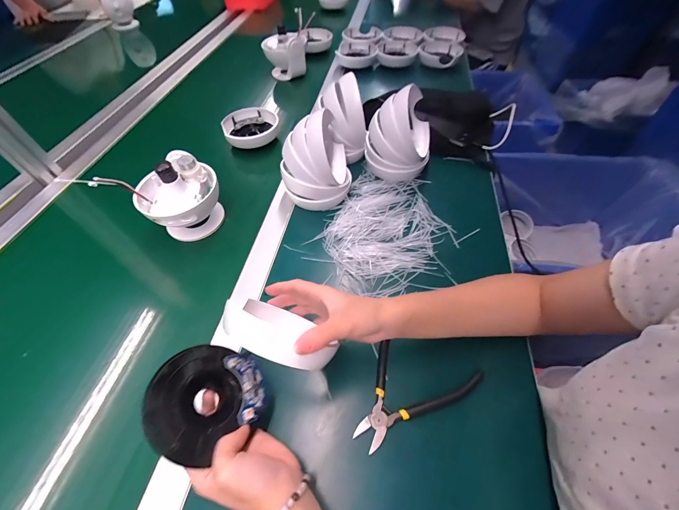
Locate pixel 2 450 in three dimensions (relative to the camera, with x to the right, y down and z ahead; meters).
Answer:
(-0.550, 0.318, 0.473)

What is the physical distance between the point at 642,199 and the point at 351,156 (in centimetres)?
89.8

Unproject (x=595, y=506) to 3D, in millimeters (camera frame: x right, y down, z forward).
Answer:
(178, 174, 201)

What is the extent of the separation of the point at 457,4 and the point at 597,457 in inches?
59.05

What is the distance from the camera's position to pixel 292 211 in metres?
0.502

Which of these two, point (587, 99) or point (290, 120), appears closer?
point (290, 120)

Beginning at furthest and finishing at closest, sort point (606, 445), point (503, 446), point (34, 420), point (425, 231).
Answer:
point (34, 420), point (425, 231), point (503, 446), point (606, 445)

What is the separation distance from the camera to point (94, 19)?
3.922 ft

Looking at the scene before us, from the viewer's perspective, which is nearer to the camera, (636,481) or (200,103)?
(636,481)

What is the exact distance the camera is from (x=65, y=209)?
2.077 feet

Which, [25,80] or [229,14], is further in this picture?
[25,80]

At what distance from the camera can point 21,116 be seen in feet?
4.899

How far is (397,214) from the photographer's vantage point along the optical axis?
488mm

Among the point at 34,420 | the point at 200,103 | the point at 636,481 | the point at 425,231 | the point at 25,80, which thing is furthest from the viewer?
the point at 25,80

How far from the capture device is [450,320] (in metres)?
0.316

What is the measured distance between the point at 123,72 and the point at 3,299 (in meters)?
1.598

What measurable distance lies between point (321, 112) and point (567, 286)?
37.6cm

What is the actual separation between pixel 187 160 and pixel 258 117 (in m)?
0.253

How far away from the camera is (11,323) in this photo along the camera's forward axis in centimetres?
54.2

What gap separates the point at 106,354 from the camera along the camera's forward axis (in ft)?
2.106

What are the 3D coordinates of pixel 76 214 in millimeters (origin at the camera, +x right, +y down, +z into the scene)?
(-591, -91, 652)

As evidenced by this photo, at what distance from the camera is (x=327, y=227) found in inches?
18.49

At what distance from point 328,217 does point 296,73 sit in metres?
0.545
